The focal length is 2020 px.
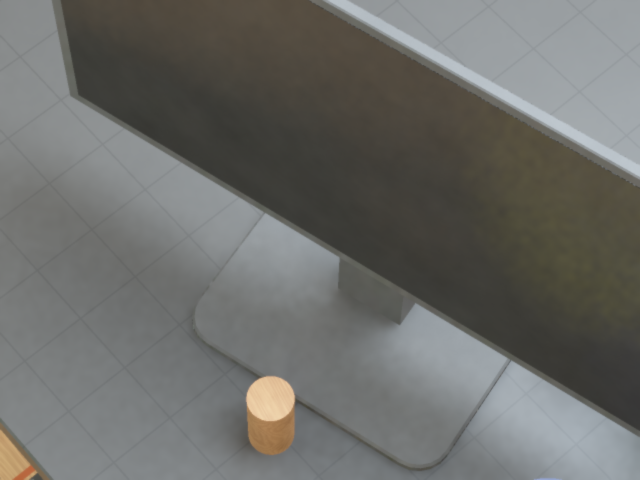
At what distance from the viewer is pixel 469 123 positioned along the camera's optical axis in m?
1.17

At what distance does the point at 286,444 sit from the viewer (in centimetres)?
146.0

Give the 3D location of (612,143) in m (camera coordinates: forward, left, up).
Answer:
(1.584, -0.229, 0.076)

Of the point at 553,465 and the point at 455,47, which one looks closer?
the point at 553,465

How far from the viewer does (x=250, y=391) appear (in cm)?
141.5

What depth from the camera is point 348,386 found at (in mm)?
1481

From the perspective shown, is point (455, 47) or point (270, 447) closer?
point (270, 447)

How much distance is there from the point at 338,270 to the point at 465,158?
1.081 ft

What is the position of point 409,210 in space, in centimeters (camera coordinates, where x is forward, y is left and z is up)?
(131.1, -5.8, 1.9)

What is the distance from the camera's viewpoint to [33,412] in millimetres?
1480

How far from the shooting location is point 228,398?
1486 millimetres

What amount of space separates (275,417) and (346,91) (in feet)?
0.92

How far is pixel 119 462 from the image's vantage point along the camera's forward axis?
1.46m

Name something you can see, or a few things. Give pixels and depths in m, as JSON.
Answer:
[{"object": "monitor", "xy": [385, 200], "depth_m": 1.321}]

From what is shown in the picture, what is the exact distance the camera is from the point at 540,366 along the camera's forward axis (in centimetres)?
138.7

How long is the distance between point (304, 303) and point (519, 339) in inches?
7.98

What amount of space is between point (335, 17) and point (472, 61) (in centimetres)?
46.5

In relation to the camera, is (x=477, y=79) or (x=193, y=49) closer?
(x=477, y=79)
